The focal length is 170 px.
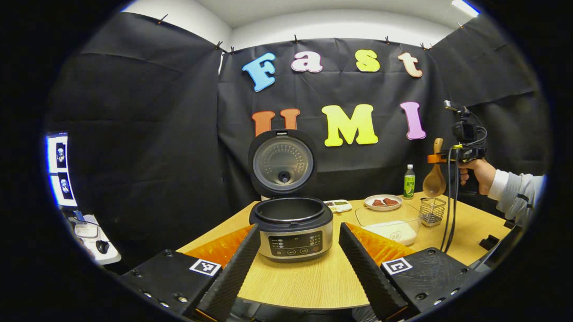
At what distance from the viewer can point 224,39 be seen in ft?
3.759

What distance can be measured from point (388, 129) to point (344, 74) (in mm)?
520

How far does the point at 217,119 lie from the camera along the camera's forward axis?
1.050 m

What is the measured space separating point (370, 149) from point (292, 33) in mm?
1219

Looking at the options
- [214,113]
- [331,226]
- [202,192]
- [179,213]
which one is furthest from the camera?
[214,113]

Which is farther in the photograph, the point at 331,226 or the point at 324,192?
the point at 324,192

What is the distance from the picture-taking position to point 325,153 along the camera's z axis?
0.986 metres

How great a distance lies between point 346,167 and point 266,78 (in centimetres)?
86.4

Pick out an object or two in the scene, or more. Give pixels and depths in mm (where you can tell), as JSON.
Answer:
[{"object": "wire chopstick holder", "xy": [433, 211]}, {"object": "rice cooker", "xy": [290, 228], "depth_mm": 334}, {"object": "green bottle", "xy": [408, 181], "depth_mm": 684}, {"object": "wooden spoon", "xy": [435, 182], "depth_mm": 327}, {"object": "divided dish", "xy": [340, 205], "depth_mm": 766}]

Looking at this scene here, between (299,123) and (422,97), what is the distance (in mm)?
922

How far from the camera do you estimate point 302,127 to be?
3.310 ft

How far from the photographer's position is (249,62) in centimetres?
104.4

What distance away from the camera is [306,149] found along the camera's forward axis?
50.6 cm

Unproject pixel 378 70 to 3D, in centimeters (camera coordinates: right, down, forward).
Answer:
(63.7, -73.2, 89.1)

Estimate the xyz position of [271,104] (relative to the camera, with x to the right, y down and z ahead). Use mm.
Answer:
(-103, -421, 1036)

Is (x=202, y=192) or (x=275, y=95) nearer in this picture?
(x=202, y=192)

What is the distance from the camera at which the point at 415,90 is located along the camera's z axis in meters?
0.818

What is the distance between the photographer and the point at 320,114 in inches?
39.11
